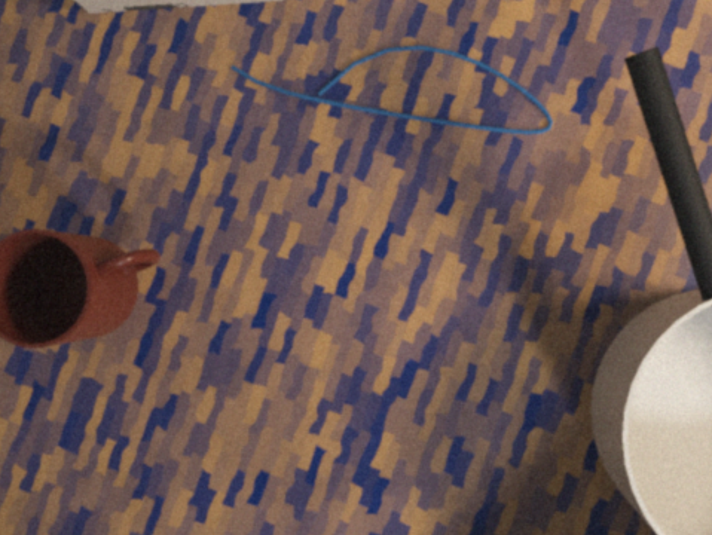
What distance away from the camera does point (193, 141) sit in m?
0.729

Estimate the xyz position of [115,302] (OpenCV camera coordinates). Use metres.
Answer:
(-0.184, 0.027, 0.676)

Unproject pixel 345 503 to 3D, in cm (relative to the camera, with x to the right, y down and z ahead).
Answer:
(-0.9, 18.7, 71.9)

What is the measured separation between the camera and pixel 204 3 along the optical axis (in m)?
0.724

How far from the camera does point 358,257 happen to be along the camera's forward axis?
721 millimetres

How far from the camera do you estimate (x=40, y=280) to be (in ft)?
2.389

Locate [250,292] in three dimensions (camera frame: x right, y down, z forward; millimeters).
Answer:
(-86, 20, 725)

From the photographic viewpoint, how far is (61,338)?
62.1 centimetres

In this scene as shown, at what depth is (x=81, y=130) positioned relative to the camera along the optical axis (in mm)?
735

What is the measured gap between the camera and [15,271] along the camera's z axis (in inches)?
26.63

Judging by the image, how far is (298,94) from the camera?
2.367 ft

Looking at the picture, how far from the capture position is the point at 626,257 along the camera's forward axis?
0.709 m
